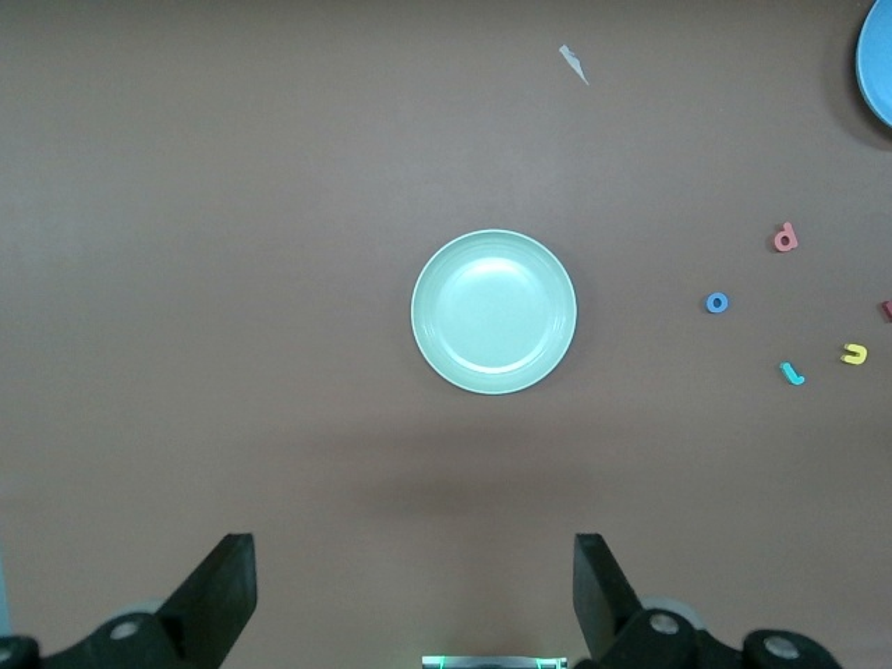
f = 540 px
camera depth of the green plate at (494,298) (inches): 26
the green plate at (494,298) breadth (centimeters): 20
